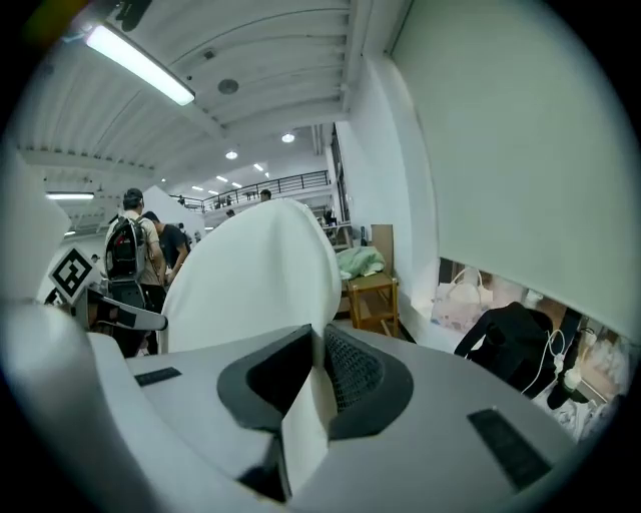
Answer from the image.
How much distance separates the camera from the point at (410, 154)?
The depth is 83.2 centimeters.

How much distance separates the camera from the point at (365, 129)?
The depth is 136.0 centimeters.

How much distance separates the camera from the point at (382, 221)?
The depth is 147.8 centimeters.

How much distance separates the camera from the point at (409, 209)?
The depth is 92.7 centimeters.

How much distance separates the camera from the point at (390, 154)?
The depth is 101.1 centimeters.

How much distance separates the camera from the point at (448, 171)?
The depth is 68.0 centimeters.

